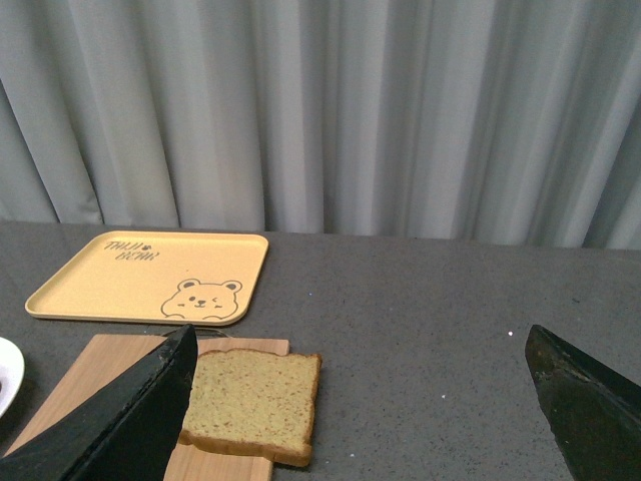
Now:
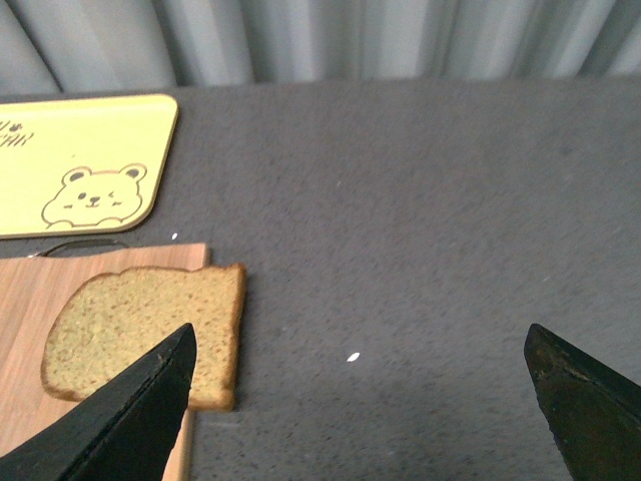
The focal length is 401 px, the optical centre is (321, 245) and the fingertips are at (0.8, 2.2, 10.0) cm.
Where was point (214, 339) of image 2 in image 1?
[298, 406]
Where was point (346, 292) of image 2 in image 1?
[398, 389]
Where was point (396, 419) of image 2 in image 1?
out of view
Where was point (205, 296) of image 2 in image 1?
[291, 374]
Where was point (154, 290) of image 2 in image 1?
[252, 365]
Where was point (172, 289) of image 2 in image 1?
[266, 366]
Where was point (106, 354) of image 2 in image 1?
[214, 406]
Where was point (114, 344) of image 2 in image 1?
[221, 400]
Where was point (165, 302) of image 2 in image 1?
[261, 375]
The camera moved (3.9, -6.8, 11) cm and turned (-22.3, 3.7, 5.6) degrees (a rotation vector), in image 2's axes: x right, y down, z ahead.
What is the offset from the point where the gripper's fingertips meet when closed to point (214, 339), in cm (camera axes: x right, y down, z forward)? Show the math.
In image 1: (298, 406)
Lens distortion: small
Without the rotation = (298, 406) rotated by (22.3, -3.7, -5.6) degrees = (282, 245)
Shift in y = 245 − 339 = -94 px
Pixels from centre = 245 − 245 = 0 px
Depth = (focal length × move down − pixels from centre × move ahead) / shift = (401 × (-6.8) − 0 × 11) / (-94) = (-2726.8 − 0) / (-94) = -2726.8 / (-94) = 29.0 cm
Right of the camera = (x − centre x) × depth / focal length = (214 − 321) × 29.0 / 401 = -7.7 cm
Down from the camera = (y − centre y) × depth / focal length = (339 − 245) × 29.0 / 401 = 6.8 cm
Offset = (right, down, depth) − fingertips = (-7.7, 6.8, 29.0) − (0.8, 2.2, 10.0) = (-8.5, 4.6, 19.0) cm
Between the fingers? no
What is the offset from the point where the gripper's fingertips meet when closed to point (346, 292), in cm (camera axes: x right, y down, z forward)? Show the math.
In image 1: (398, 389)
Lens distortion: small
Without the rotation = (398, 389) rotated by (22.3, -3.7, -5.6) degrees = (373, 220)
Shift in y = 220 − 292 = -72 px
Pixels from centre = 220 − 245 = -25 px
Depth = (focal length × move down − pixels from centre × move ahead) / shift = (401 × (-6.8) − (-25) × 11) / (-72) = (-2726.8 − (-275)) / (-72) = -2451.8 / (-72) = 34.1 cm
Right of the camera = (x − centre x) × depth / focal length = (346 − 321) × 34.1 / 401 = 2.1 cm
Down from the camera = (y − centre y) × depth / focal length = (292 − 245) × 34.1 / 401 = 4.0 cm
Offset = (right, down, depth) − fingertips = (2.1, 4.0, 34.1) − (0.8, 2.2, 10.0) = (1.3, 1.8, 24.1) cm
Between the fingers? no
